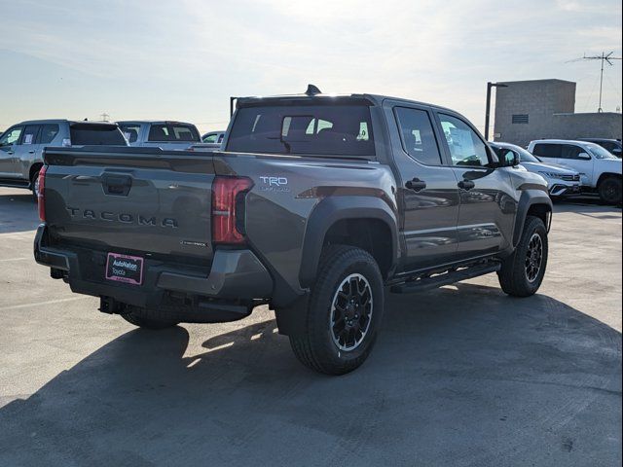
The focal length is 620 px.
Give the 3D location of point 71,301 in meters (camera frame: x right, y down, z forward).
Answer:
(-2.35, 0.66, 6.11)

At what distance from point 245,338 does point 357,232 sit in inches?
51.6

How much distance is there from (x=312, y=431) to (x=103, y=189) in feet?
6.46

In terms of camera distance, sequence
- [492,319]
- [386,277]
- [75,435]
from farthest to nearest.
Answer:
[492,319]
[386,277]
[75,435]

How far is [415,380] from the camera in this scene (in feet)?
13.6

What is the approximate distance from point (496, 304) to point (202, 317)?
11.9 ft

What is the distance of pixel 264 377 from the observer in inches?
166

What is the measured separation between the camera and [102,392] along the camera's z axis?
3867 mm

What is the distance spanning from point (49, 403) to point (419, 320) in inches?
127

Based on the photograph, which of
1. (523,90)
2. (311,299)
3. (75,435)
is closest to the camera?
(75,435)

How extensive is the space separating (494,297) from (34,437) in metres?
4.84

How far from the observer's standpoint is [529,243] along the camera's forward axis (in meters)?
6.60

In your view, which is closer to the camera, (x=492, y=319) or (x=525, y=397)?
(x=525, y=397)

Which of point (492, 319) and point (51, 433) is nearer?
point (51, 433)

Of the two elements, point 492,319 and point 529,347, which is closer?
point 529,347

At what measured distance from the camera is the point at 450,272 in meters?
5.65

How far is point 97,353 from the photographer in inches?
181

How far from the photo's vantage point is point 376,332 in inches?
177

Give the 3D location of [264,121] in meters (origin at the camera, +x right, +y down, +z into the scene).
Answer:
(-0.41, -0.98, 5.44)

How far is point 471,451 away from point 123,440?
5.89ft

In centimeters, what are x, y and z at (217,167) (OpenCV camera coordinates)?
(-52, -37, 347)

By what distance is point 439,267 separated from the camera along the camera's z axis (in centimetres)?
542

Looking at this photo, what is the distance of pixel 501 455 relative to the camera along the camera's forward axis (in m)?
3.12
